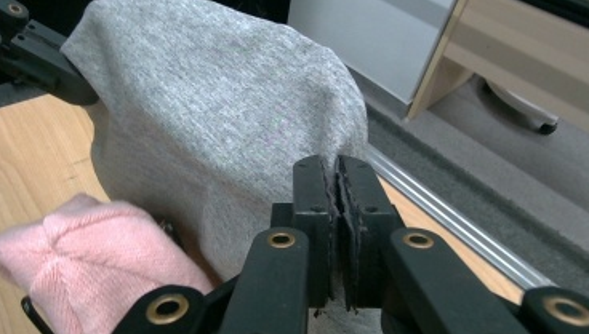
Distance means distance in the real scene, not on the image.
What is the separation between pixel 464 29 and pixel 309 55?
127.2 centimetres

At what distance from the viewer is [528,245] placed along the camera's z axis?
1.120 m

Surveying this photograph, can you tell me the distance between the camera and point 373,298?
0.080 m

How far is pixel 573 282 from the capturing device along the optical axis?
1.046 meters

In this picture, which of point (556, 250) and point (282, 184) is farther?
point (556, 250)

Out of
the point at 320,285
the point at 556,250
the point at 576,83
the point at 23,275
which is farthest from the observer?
the point at 556,250

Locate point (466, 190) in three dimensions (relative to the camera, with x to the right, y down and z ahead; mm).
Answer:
(625, 87, 1251)

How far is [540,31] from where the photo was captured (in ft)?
3.353

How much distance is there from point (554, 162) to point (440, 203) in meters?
0.620

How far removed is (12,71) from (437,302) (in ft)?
0.670

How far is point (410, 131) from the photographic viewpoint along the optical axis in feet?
4.726

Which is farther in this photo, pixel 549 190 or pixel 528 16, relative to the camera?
pixel 549 190

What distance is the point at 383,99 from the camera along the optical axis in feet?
5.018

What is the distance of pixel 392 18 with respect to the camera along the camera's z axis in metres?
1.325

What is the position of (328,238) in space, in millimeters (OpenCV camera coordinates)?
(8, 16, 79)

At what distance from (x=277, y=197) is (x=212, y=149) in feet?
0.100

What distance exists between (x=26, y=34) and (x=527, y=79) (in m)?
1.308

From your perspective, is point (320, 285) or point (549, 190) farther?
point (549, 190)

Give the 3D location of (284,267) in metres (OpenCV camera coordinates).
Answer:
(-0.002, 0.018, 0.062)

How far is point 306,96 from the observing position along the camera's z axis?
0.131 meters

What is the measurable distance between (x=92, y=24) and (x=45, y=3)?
119.1 centimetres

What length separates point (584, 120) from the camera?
1037mm

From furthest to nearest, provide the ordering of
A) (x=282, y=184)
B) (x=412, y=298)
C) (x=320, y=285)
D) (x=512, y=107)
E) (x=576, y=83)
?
(x=512, y=107), (x=576, y=83), (x=282, y=184), (x=320, y=285), (x=412, y=298)
